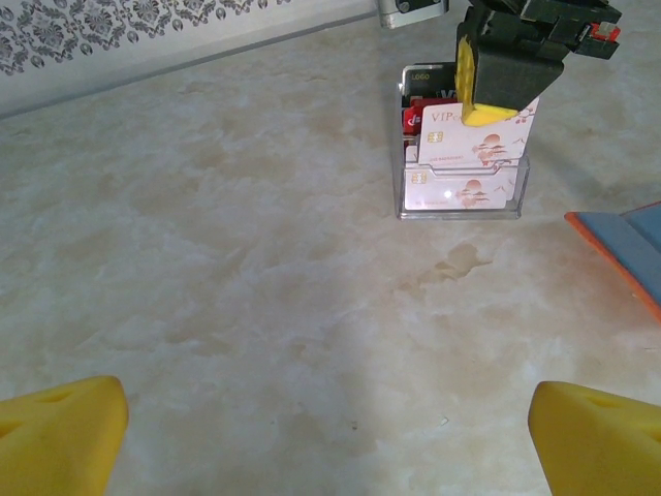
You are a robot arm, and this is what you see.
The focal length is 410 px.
Determine the additional camera distance of the white card at pixel (480, 134) over point (68, 421). Answer: 24.5 cm
Determine the additional camera distance of point (97, 303) over point (80, 473). Answer: 25.6 cm
Determine the additional camera distance of point (529, 143) over point (208, 399). Answer: 12.7 cm
How far does point (389, 221) lie from the point of view of this shot? Answer: 36.1 cm
